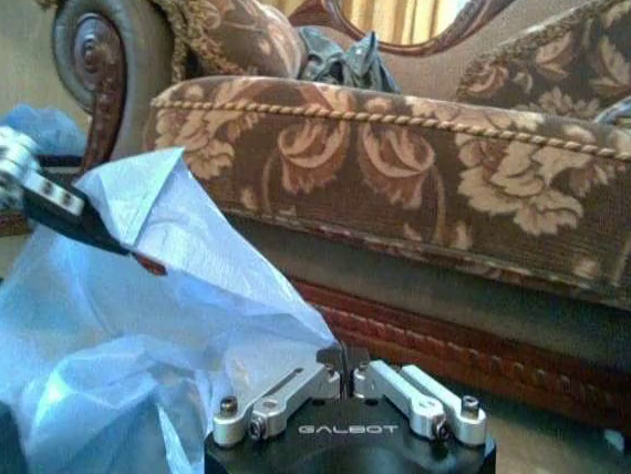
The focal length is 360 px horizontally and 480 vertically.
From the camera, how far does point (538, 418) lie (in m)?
0.772

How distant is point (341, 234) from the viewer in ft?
2.176

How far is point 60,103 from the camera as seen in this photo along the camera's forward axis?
217.6 cm

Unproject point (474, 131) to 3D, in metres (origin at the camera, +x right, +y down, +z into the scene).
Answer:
(0.267, -0.133, 0.602)

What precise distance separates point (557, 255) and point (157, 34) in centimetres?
88.3

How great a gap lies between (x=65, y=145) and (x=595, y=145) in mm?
1592

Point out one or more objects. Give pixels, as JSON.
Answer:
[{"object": "bag", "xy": [172, 257]}]

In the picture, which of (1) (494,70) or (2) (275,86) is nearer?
(2) (275,86)

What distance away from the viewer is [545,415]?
30.62 inches

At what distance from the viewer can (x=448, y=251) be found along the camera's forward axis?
60.5 cm

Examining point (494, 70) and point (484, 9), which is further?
point (484, 9)

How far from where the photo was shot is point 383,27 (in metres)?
2.144

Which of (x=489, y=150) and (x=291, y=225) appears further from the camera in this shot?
(x=291, y=225)

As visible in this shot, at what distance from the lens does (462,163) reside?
1.967ft

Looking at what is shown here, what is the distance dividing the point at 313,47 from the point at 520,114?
1014 mm

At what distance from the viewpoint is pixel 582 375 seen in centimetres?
64.9

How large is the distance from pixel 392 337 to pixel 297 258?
0.768 ft

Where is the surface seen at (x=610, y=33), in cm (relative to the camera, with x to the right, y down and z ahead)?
(91.6, -47.3, 110.8)
